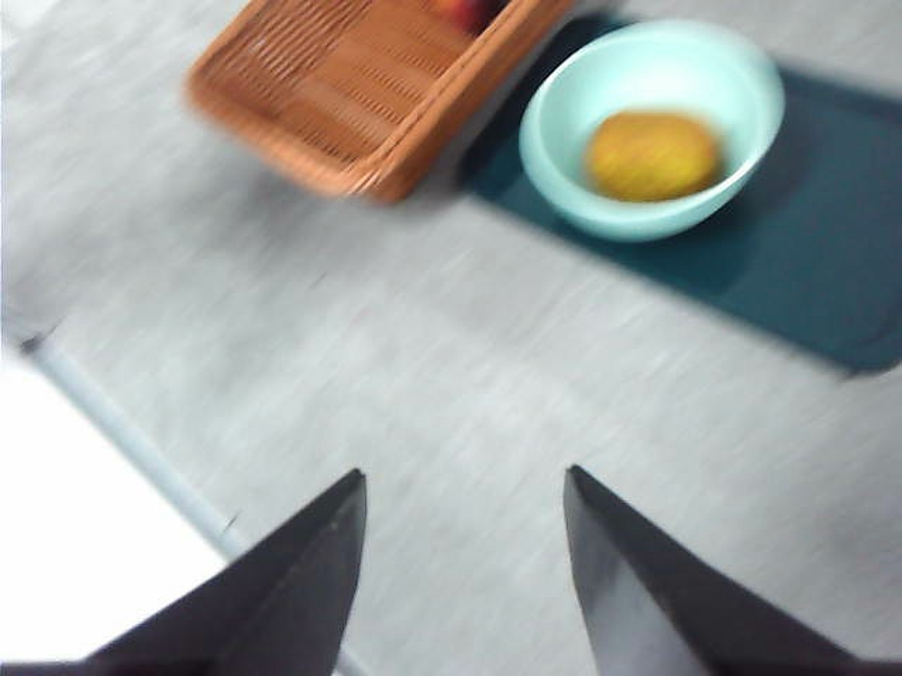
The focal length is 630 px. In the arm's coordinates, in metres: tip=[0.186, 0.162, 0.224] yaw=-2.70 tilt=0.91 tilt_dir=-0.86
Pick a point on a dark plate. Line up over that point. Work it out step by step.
Dark plate: pixel (832, 269)
Going straight down, the gripper lands at: (599, 598)
Offset right in the picture ≈ 0.130 m
Offset up in the picture ≈ 0.150 m
Picture right, in the arm's axes = (cos(yaw), sin(yaw)) = (cos(-2.70), sin(-2.70)) = (-0.904, -0.427)
Picture up, in the arm's axes = (-sin(yaw), cos(yaw)) = (0.427, -0.904)
Move = offset right * picture right + offset up * picture up = 0.130 * (-0.904, -0.427) + 0.150 * (0.427, -0.904) = (-0.053, -0.191) m
New position = tip + move = (0.186, 0.162) + (-0.053, -0.191) = (0.133, -0.029) m
Distance to move = sqrt((-0.053)^2 + (-0.191)^2) = 0.198 m
Lined up already (within 0.02 m)? 0.198 >= 0.02, so no
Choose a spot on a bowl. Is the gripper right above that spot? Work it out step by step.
Bowl: pixel (620, 88)
Going straight down, the gripper lands at: (599, 598)
Offset right in the picture ≈ 0.042 m
Offset up in the picture ≈ 0.268 m
Picture right, in the arm's axes = (cos(yaw), sin(yaw)) = (cos(-2.70), sin(-2.70)) = (-0.904, -0.427)
Picture up, in the arm's axes = (-sin(yaw), cos(yaw)) = (0.427, -0.904)
Move = offset right * picture right + offset up * picture up = 0.042 * (-0.904, -0.427) + 0.268 * (0.427, -0.904) = (0.076, -0.260) m
New position = tip + move = (0.186, 0.162) + (0.076, -0.260) = (0.262, -0.098) m
Distance to move = sqrt(0.076^2 + (-0.260)^2) = 0.271 m
Lined up (within 0.02 m)? 0.271 >= 0.02, so no
